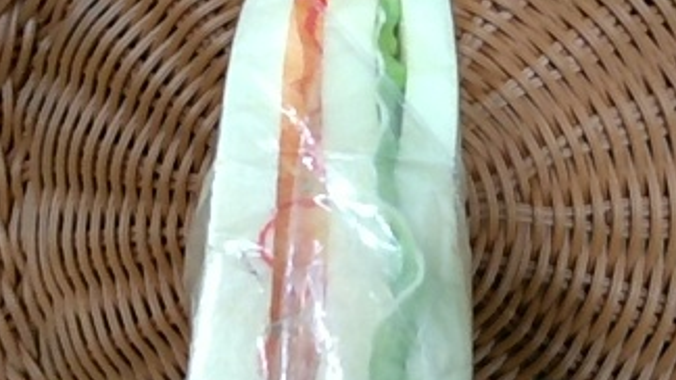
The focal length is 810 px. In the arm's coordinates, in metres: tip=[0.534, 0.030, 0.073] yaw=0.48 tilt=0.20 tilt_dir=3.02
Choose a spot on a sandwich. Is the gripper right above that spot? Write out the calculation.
Sandwich: at (339, 257)
Where the gripper would land: (294, 360)
Error right in the picture ~ 0.013 m
Error up in the picture ~ 0.026 m
Picture right, in the arm's axes = (cos(yaw), sin(yaw)) = (cos(0.48), sin(0.48)) = (0.887, 0.462)
Picture up, in the arm's axes = (-sin(yaw), cos(yaw)) = (-0.462, 0.887)
Move = error right * picture right + error up * picture up = 0.013 * (0.887, 0.462) + 0.026 * (-0.462, 0.887) = (0.000, 0.029) m
Target = tip + move = (0.534, 0.030) + (0.000, 0.029) = (0.534, 0.059) m
Length of the move = sqrt(0.000**2 + 0.029**2) = 0.029 m
Lined up (within 0.02 m)? 0.029 >= 0.02, so no
